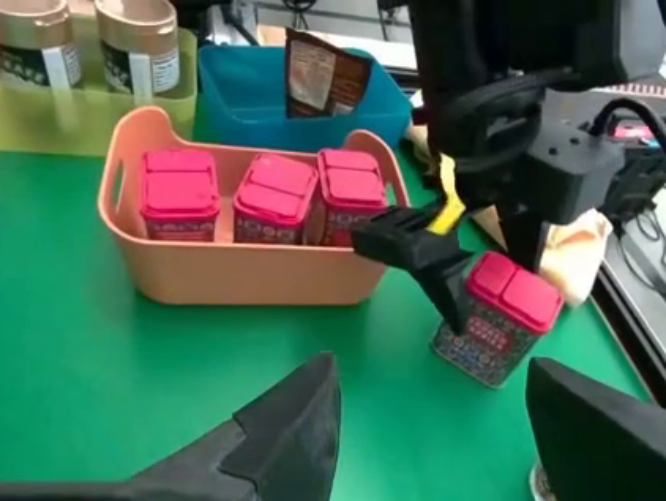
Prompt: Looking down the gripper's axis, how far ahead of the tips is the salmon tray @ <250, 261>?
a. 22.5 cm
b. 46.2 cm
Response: a.

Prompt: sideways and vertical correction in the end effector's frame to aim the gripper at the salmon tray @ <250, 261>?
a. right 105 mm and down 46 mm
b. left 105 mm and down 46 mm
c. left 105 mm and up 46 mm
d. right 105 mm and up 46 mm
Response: b.

